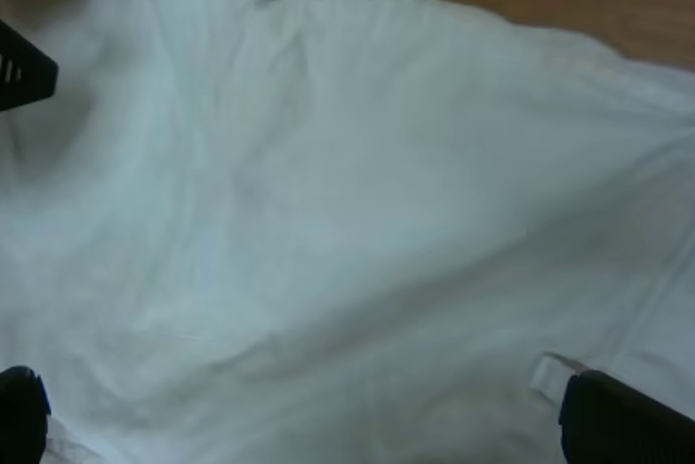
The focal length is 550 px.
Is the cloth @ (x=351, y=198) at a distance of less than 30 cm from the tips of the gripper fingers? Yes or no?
Yes.
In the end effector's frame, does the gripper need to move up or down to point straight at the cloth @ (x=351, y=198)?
Down.
